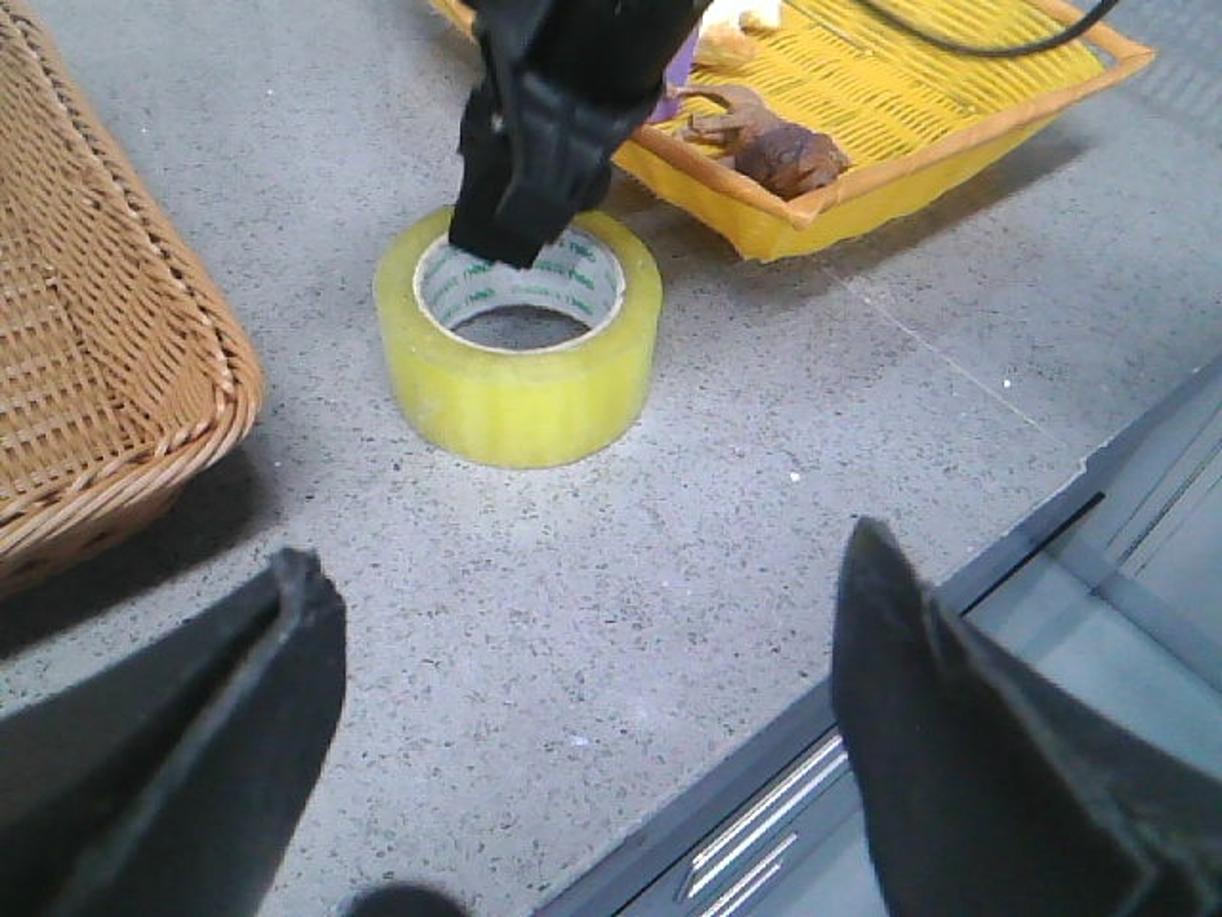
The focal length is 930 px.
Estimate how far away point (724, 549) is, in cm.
34.5
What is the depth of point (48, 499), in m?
0.26
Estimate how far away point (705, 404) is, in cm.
39.4
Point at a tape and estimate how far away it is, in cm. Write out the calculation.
Location: (510, 409)
Opposite edges: (382, 334), (653, 344)
Size in pixels = √((653 - 382)² + (344 - 334)²) = 271 px
Physical size ≈ 10.1 cm
Distance from the camera = focal length · physical size / size in pixels = 930 · 10.1 / 271 = 34.7 cm
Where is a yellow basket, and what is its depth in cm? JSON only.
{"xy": [923, 115], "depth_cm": 55.2}
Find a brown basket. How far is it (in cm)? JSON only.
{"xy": [128, 367], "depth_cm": 34.8}
